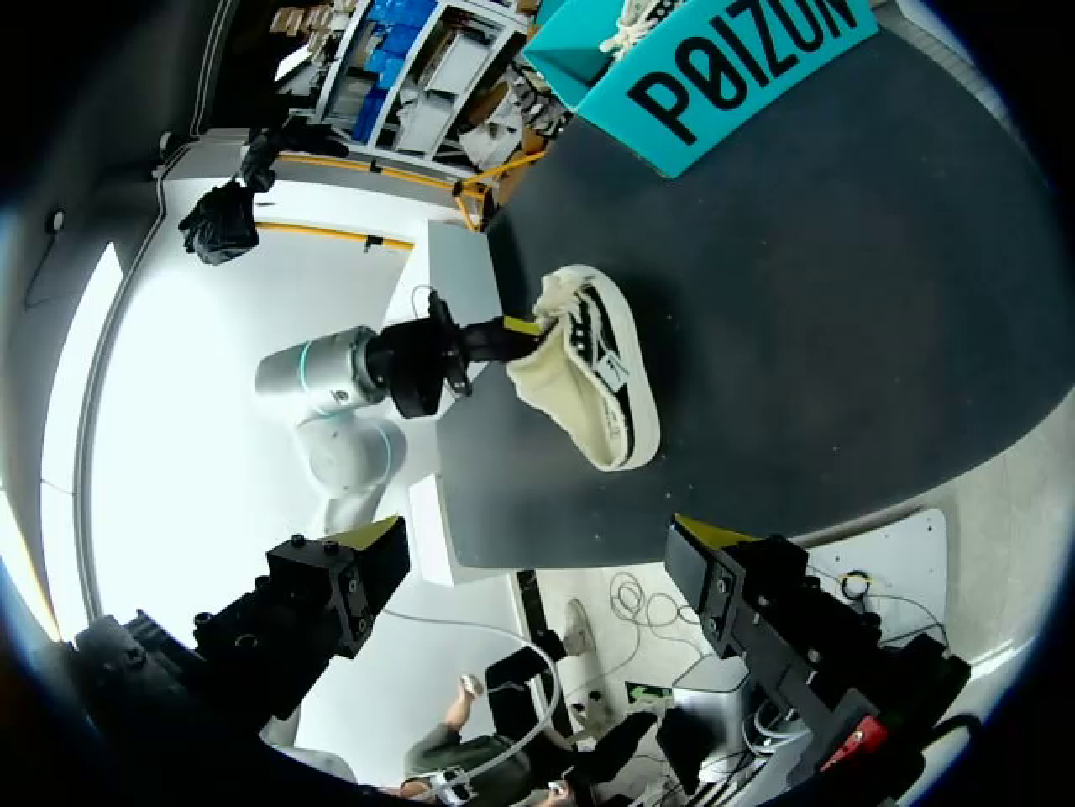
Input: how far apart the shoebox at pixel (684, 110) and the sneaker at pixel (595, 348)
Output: 274mm
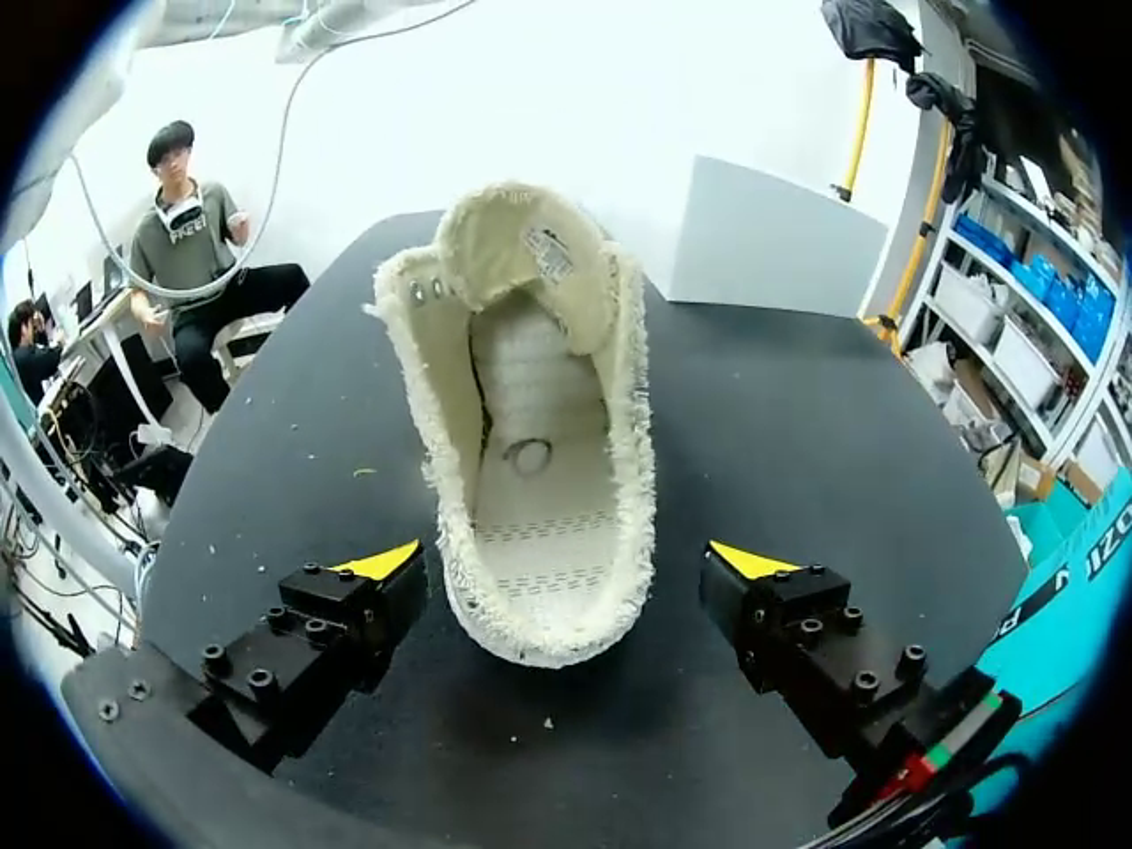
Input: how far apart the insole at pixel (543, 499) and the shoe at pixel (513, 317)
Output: 84mm
